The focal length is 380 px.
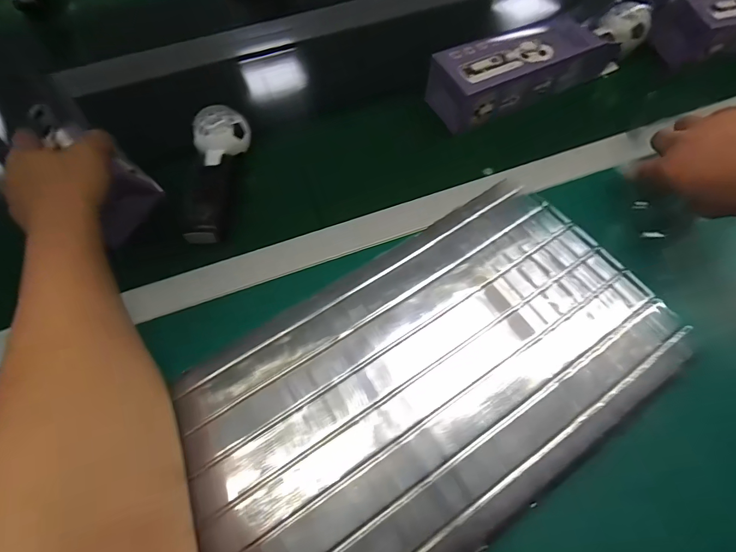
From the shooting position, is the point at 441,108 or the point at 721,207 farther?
the point at 441,108

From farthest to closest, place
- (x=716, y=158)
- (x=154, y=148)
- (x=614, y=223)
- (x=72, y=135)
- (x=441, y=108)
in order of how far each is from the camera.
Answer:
1. (x=154, y=148)
2. (x=441, y=108)
3. (x=614, y=223)
4. (x=72, y=135)
5. (x=716, y=158)

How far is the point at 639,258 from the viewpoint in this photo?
0.40 meters

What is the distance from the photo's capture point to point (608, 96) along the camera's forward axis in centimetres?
51.4

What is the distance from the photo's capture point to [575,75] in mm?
473

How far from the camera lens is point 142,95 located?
1.663 feet

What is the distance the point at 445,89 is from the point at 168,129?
0.39 m

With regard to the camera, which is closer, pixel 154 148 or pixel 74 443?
pixel 74 443

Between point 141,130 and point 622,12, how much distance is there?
2.101 feet

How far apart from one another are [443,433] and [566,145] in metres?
0.51

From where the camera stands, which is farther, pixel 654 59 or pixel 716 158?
pixel 654 59

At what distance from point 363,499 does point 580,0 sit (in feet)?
2.71

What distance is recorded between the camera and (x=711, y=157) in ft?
0.97

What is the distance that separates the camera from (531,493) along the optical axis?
0.21 meters

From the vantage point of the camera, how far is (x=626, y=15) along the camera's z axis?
480 millimetres

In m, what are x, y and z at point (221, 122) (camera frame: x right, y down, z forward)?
(-0.159, -0.166, 0.414)

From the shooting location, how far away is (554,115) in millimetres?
562

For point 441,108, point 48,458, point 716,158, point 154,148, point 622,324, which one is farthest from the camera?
point 154,148

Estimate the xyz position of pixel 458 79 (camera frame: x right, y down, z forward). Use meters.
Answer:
(0.099, -0.215, 0.420)

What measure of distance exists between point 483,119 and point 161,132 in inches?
17.08

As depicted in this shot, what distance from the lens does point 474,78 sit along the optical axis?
419 mm

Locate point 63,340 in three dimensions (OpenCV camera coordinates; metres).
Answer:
(-0.177, 0.038, 0.222)

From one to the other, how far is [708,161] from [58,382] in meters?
0.46
